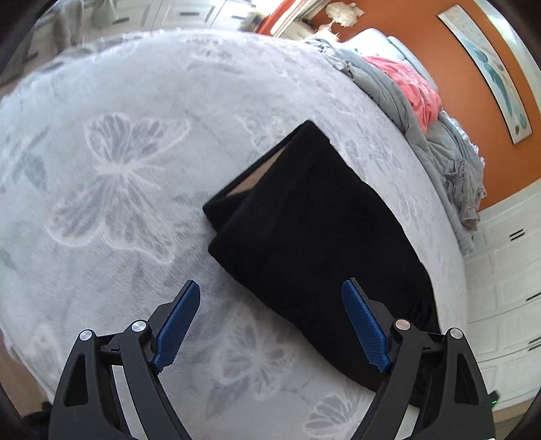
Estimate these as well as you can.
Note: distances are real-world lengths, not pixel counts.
Estimate the distance that separates pixel (275, 61) and pixel (259, 82).
0.138 metres
Distance of pixel (97, 241) from the lens?
0.098 metres
How far from the camera would you say pixel (185, 126) is?
0.161 metres
depth check: pixel (259, 82) vs pixel (275, 61), which is farther
pixel (275, 61)
